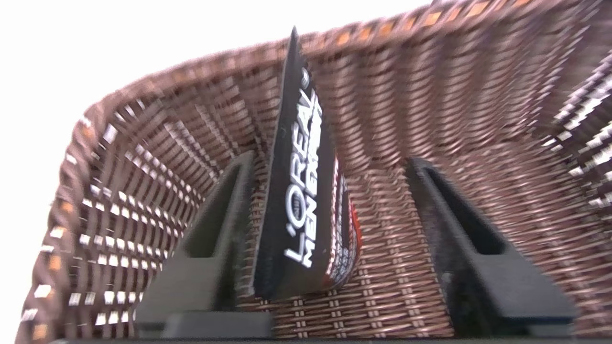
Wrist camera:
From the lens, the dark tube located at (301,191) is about 8.7 centimeters away.
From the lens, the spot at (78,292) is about 12.1 centimeters away.
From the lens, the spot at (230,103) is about 17.0 centimeters away.
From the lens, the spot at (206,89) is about 16.1 centimeters away.
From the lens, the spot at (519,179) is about 20.3 centimeters away.
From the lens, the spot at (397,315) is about 18.0 centimeters away.
